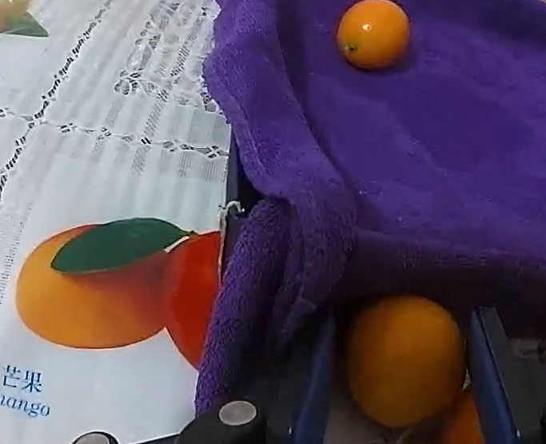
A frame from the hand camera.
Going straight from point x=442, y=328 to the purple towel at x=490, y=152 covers 11.6 centimetres.
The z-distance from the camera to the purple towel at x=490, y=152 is 19.6 centimetres.
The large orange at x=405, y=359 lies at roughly 10.7 centimetres from the camera.
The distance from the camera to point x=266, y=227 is 10.7 centimetres.
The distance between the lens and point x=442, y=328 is 11.0 centimetres.
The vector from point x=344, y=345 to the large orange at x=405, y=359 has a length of 1.7 centimetres.
